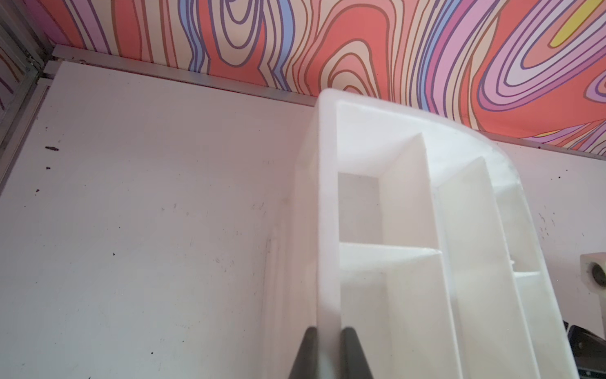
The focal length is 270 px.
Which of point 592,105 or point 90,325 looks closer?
point 90,325

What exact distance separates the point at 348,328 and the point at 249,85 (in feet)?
1.454

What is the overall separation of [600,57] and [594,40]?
0.048m

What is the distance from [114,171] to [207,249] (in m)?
0.147

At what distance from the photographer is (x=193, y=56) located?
1.453 feet

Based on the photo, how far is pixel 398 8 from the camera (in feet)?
1.197

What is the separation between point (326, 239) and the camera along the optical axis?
4.25 inches

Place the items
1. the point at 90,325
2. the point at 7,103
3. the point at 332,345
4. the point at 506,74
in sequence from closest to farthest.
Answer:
the point at 332,345, the point at 90,325, the point at 7,103, the point at 506,74

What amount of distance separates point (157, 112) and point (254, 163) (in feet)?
0.490

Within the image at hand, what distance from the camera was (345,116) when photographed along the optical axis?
153 millimetres

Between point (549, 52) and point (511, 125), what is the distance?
17.3 centimetres

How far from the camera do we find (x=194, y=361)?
0.303 meters

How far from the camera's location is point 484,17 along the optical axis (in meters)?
0.367

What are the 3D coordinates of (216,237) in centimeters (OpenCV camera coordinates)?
(-10.7, 5.6, 35.6)

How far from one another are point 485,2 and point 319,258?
43.4 cm

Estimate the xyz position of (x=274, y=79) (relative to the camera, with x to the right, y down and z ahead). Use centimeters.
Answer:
(-4.6, -17.6, 47.4)

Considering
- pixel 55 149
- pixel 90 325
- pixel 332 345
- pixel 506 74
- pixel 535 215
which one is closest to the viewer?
pixel 332 345

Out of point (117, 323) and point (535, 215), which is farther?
point (535, 215)

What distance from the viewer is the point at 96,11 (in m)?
0.388

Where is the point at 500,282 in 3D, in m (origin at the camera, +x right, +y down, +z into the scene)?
(0.129, 0.057, 0.167)

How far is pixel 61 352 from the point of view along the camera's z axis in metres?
0.288

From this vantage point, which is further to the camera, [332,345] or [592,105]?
[592,105]

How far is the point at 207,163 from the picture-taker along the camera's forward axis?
391mm
